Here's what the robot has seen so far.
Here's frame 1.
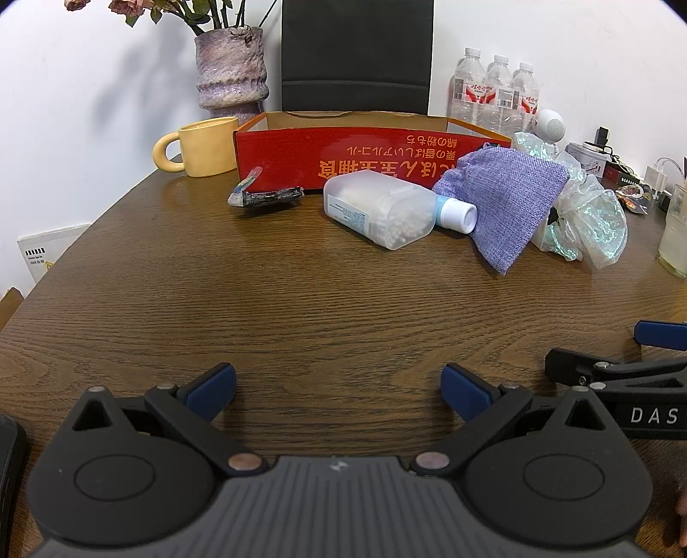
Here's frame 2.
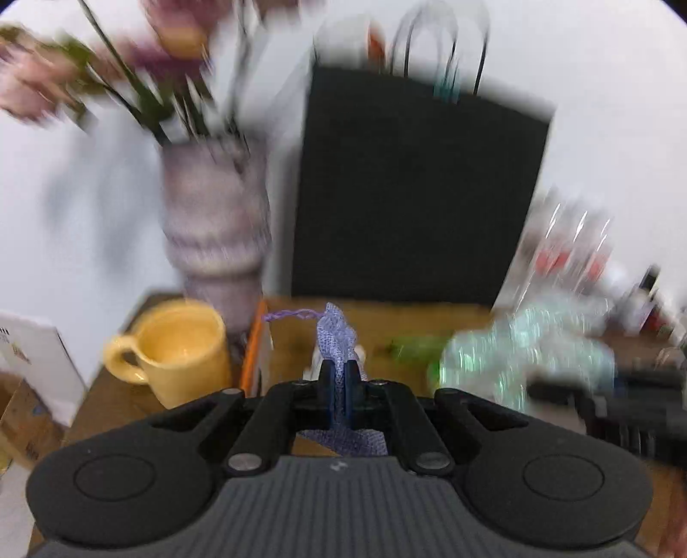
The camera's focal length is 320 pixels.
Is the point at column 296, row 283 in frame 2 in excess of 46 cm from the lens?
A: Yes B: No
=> B
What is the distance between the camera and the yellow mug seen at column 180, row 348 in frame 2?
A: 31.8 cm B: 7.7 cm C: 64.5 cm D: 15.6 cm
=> A
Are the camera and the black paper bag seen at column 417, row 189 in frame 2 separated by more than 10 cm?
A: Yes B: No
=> A
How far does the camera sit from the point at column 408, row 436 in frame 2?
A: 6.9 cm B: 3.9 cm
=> A
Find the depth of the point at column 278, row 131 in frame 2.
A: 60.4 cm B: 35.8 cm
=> B
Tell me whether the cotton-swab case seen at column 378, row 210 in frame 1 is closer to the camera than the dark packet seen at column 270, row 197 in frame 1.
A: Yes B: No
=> A
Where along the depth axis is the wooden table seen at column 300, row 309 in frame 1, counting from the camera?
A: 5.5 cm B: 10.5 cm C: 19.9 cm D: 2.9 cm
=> C
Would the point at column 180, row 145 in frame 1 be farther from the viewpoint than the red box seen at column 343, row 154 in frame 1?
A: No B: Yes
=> B
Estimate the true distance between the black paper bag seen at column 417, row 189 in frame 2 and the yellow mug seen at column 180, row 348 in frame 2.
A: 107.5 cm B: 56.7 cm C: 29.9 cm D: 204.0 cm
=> C
